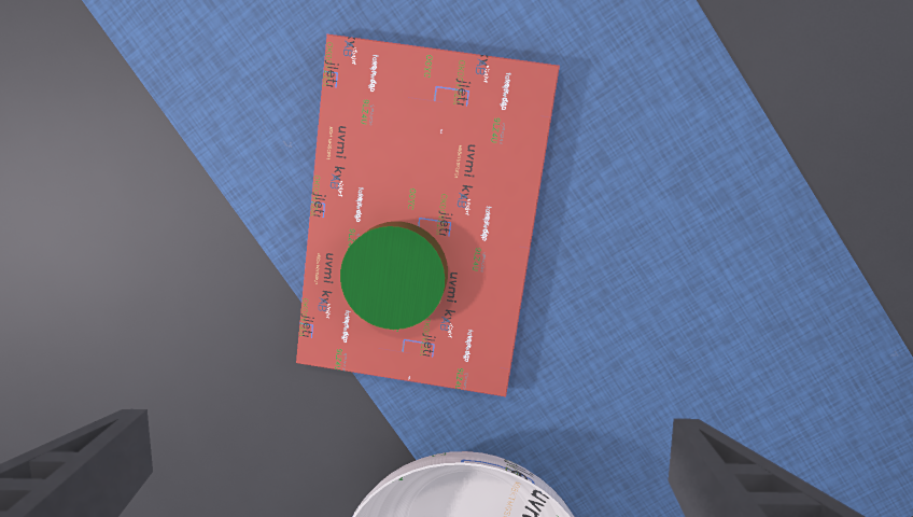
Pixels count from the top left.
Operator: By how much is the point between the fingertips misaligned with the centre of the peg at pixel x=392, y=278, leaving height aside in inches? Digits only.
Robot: 1.4
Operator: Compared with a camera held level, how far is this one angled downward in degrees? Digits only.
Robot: 78
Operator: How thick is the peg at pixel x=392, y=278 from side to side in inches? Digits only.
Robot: 1.8
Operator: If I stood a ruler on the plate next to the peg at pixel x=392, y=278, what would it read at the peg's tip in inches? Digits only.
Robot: 0.6
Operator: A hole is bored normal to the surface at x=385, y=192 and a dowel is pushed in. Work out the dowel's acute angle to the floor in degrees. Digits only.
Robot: 90
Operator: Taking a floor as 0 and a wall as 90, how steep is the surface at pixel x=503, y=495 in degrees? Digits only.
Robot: 0
